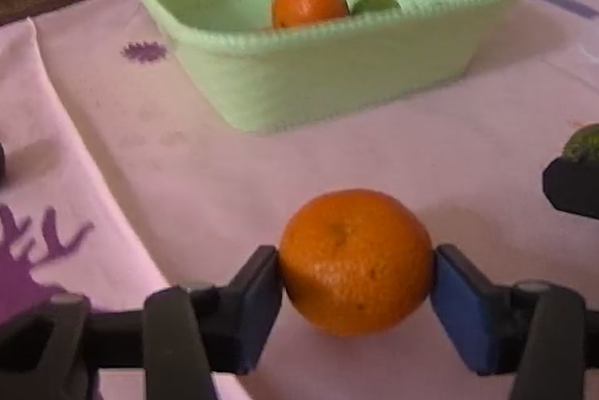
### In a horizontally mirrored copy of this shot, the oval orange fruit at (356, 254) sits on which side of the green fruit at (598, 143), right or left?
right

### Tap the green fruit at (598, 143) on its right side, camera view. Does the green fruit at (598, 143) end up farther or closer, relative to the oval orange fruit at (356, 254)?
closer

